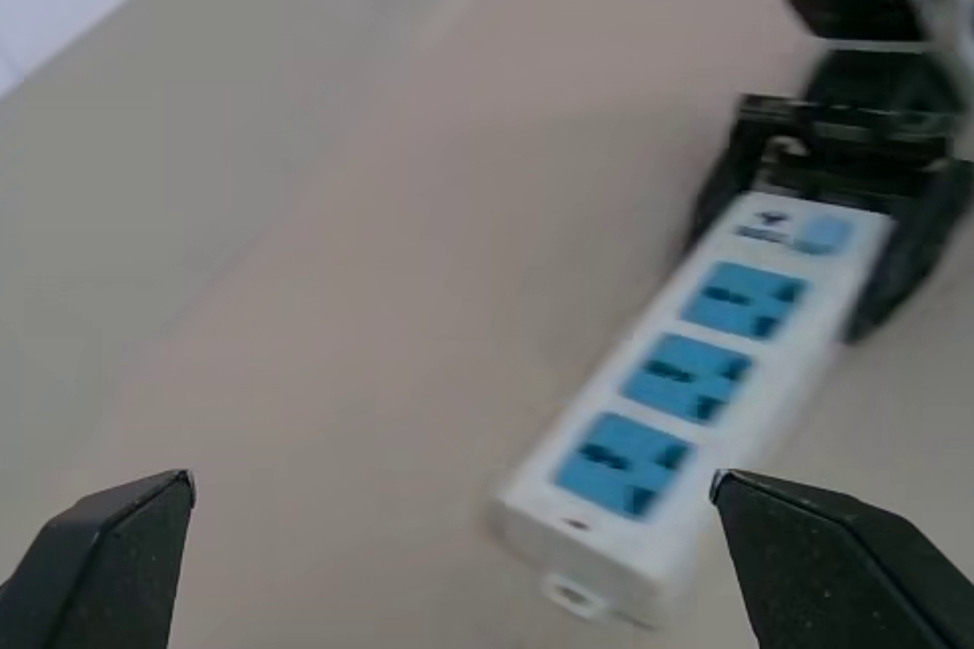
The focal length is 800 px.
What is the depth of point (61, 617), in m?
0.065
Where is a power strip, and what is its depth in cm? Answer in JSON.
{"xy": [708, 381], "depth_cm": 26.1}
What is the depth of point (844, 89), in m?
0.291
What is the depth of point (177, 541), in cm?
9.7
